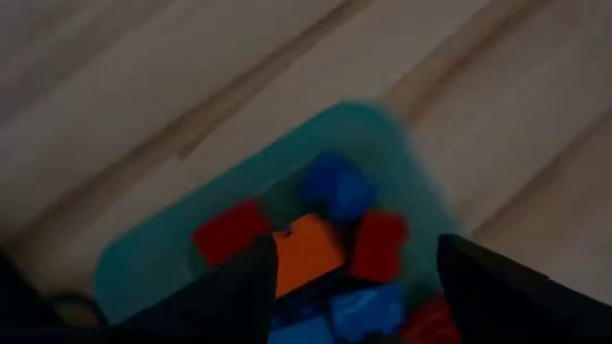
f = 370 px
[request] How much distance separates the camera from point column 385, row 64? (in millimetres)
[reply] 207
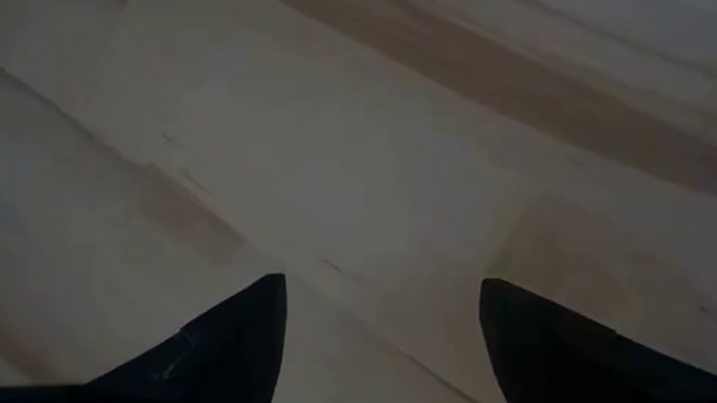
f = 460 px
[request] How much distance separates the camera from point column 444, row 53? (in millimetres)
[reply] 212
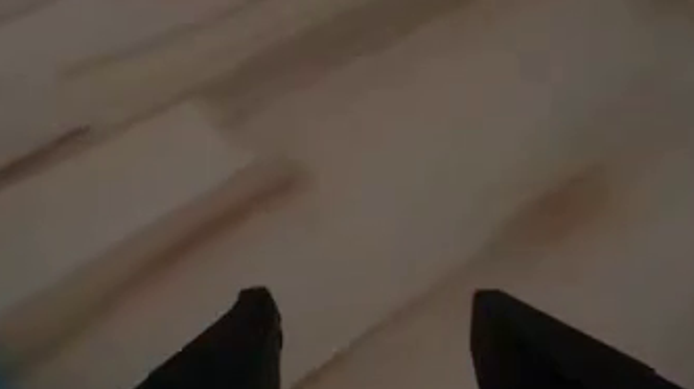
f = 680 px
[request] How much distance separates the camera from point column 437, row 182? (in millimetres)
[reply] 340
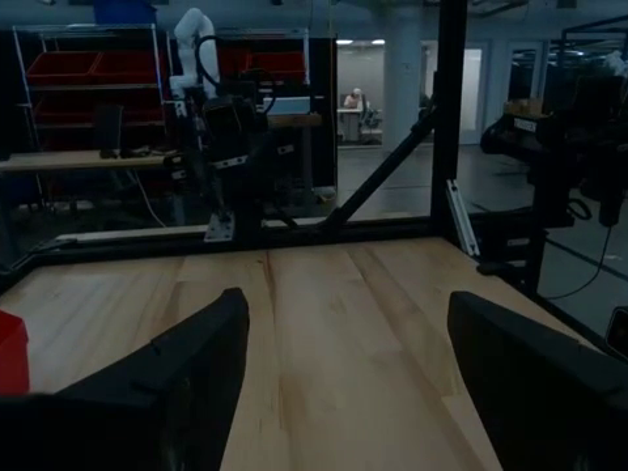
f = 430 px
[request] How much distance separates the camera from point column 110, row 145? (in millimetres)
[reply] 3383
